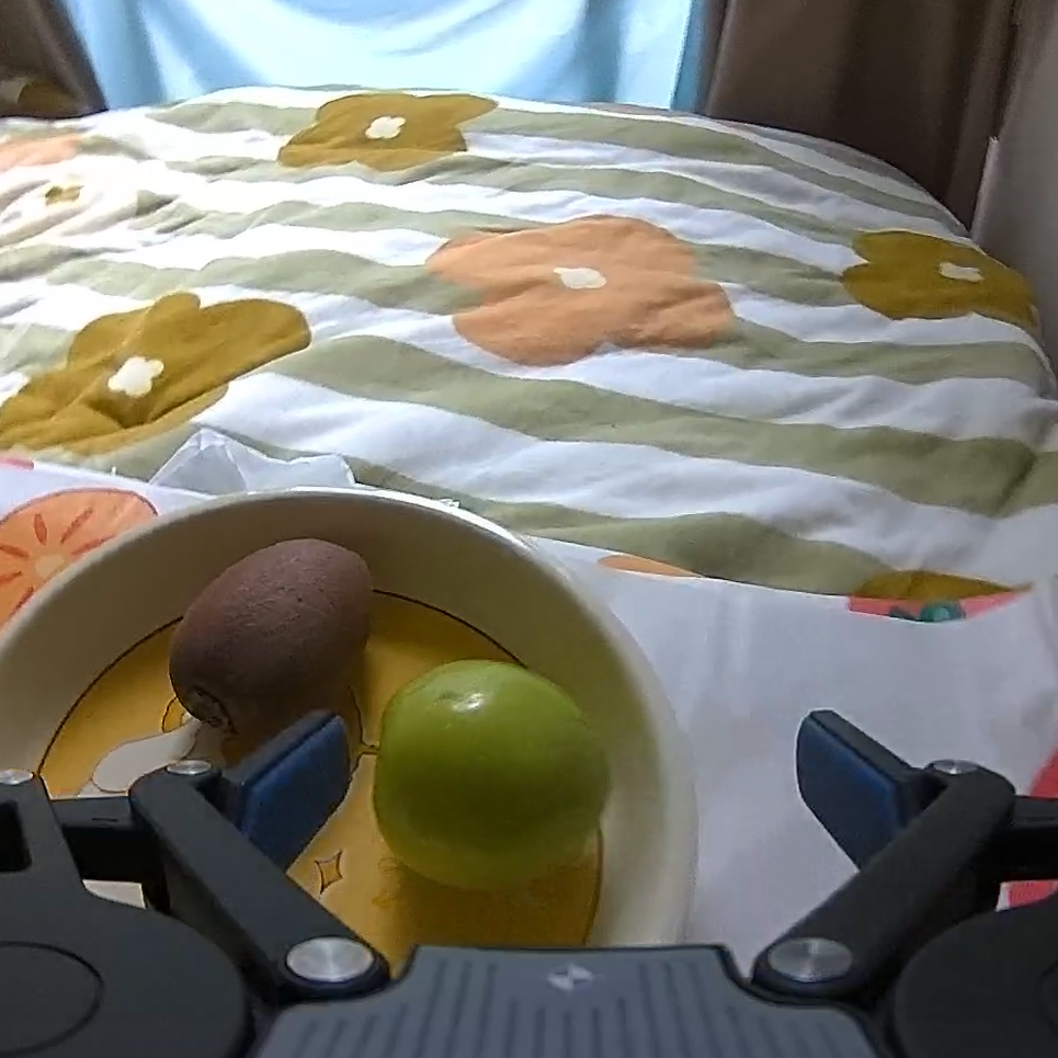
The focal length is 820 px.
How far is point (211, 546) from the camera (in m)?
0.237
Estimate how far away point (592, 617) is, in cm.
21.8
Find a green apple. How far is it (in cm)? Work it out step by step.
Position in the image: (491, 777)
Endpoints: (376, 763), (608, 789)
Span in the image = sqrt((608 - 376)^2 + (789 - 763)^2) = 233 px
Real span: about 5.0 cm
Depth = focal length * real span / span in the image = 820 * 5.0 / 233 = 17.6 cm
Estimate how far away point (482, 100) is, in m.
1.039
